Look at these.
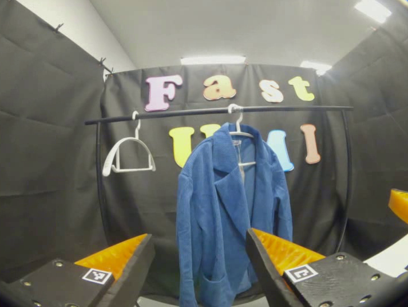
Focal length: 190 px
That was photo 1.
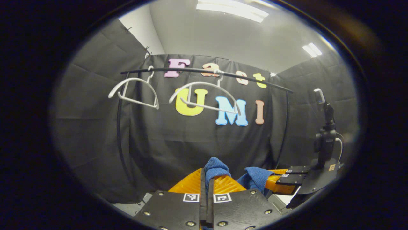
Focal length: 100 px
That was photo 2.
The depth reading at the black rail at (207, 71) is 0.390 m.
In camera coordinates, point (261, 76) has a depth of 1.182 m.
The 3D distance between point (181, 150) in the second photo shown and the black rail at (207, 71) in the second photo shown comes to 0.799 m.
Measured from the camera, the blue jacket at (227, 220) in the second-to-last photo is 0.206 m away.
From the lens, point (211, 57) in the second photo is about 1.135 m away.
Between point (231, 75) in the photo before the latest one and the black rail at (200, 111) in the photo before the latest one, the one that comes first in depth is the black rail at (200, 111) in the photo before the latest one.
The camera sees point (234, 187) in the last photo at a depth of 0.078 m.
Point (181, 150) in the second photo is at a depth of 0.897 m.
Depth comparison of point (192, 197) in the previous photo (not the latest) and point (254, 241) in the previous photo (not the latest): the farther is point (192, 197) in the previous photo (not the latest).
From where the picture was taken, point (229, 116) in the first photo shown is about 0.555 m away.
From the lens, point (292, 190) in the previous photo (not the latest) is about 0.569 m away.
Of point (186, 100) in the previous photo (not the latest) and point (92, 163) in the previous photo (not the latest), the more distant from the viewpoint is point (186, 100) in the previous photo (not the latest).
